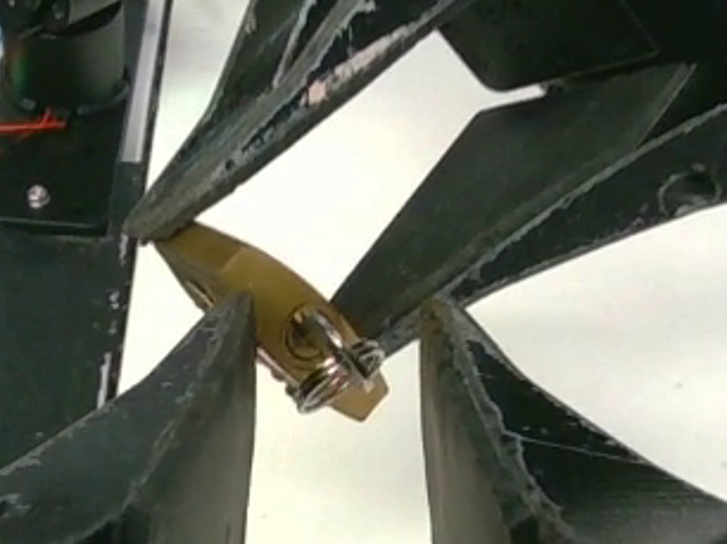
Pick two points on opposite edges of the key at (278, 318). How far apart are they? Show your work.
True span ≈ 4.3 cm
Edge pixels: (190, 226), (369, 413)
Apparent span = √((369 - 190)² + (413 - 226)²) = 259 px
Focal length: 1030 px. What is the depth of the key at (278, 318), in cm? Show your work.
Depth = focal length · true span / apparent span = 1030 · 4.3 / 259 = 17.1 cm
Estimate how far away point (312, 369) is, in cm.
15.7
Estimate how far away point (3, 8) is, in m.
0.47
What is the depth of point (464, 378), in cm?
10.8
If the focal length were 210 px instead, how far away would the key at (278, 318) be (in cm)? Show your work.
Depth = focal length · true span / apparent span = 210 · 4.3 / 259 = 3.5 cm
